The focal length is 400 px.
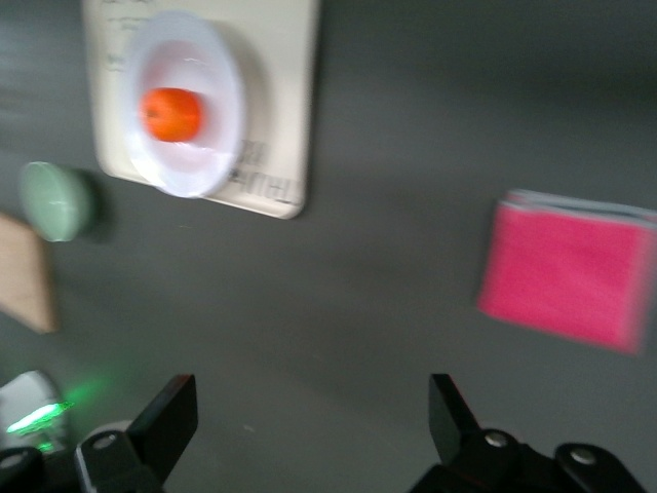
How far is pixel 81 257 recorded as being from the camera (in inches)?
29.79

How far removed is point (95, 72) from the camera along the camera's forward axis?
0.604 meters

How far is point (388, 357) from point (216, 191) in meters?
0.313

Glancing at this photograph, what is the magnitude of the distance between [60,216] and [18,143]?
0.661 ft

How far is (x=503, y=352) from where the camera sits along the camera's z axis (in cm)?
40.5

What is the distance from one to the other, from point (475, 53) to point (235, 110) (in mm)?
280

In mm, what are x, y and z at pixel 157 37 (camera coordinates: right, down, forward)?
(-234, -282, 528)

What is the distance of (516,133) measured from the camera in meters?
0.350

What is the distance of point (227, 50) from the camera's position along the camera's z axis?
1.505 feet

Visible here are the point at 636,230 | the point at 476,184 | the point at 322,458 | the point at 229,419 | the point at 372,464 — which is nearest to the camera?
the point at 636,230

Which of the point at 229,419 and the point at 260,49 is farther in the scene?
the point at 229,419

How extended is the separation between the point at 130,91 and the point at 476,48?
0.483m

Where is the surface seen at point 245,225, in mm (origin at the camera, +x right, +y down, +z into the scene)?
(-115, -30, 533)

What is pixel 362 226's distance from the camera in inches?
17.63

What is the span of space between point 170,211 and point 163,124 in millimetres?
155

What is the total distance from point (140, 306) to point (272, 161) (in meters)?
0.404

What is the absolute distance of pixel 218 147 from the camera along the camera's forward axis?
1.692ft

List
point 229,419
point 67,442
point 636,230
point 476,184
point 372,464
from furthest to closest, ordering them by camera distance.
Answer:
point 67,442
point 229,419
point 372,464
point 476,184
point 636,230

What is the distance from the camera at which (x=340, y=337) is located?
501 millimetres

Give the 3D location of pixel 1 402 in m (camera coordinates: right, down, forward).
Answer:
(-0.770, 0.359, 0.920)

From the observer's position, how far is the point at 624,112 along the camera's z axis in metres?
0.310

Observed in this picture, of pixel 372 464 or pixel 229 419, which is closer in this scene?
pixel 372 464

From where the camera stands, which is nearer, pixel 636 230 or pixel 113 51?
pixel 636 230
